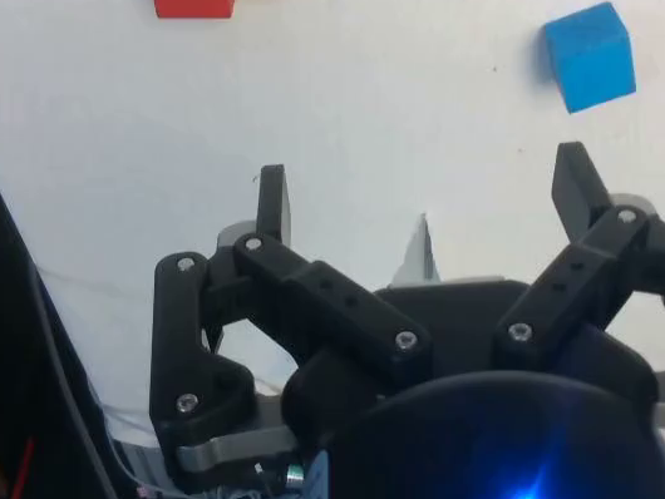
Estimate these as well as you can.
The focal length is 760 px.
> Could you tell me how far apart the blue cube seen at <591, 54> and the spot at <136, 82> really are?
~0.338m
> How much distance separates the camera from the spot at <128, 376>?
The spot at <128, 376> sits about 0.866m away.
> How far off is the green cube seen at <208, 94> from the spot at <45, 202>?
The camera can't see the green cube from here.
